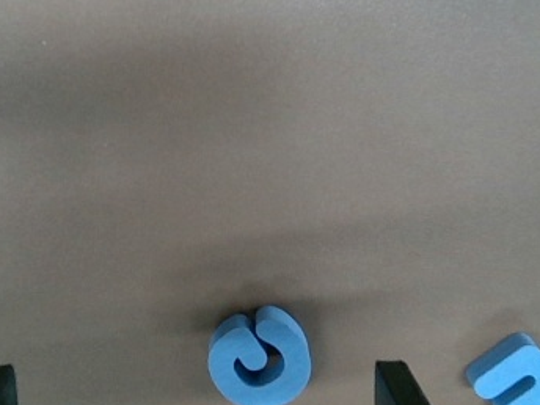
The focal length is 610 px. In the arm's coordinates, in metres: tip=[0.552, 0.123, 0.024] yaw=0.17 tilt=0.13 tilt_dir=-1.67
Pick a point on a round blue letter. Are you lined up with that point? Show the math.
Round blue letter: pixel (261, 358)
Spot straight below the gripper: (204, 315)
Gap right in the image ≈ 0.019 m
Gap up in the image ≈ -0.010 m
Image right, in the arm's axes = (cos(yaw), sin(yaw)) = (cos(0.17), sin(0.17)) = (0.986, 0.169)
Image up, in the arm's axes = (-sin(yaw), cos(yaw)) = (-0.169, 0.986)
Move = gap right × image right + gap up × image up = 0.019 × (0.986, 0.169) + (-0.010) × (-0.169, 0.986) = (0.020, -0.007) m
Target = tip + move = (0.552, 0.123) + (0.020, -0.007) = (0.572, 0.116) m
Distance to move = √(0.020² + (-0.007)²) = 0.021 m
Lined up (within 0.02 m)? 0.021 ≥ 0.02, so no
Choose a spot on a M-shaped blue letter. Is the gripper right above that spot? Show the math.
M-shaped blue letter: pixel (528, 391)
Spot straight below the gripper: (204, 315)
Gap right in the image ≈ 0.104 m
Gap up in the image ≈ -0.023 m
Image right, in the arm's axes = (cos(yaw), sin(yaw)) = (cos(0.17), sin(0.17)) = (0.986, 0.169)
Image up, in the arm's axes = (-sin(yaw), cos(yaw)) = (-0.169, 0.986)
Move = gap right × image right + gap up × image up = 0.104 × (0.986, 0.169) + (-0.023) × (-0.169, 0.986) = (0.106, -0.005) m
Target = tip + move = (0.552, 0.123) + (0.106, -0.005) = (0.658, 0.118) m
Distance to move = √(0.106² + (-0.005)²) = 0.106 m
Lined up (within 0.02 m)? 0.106 ≥ 0.02, so no
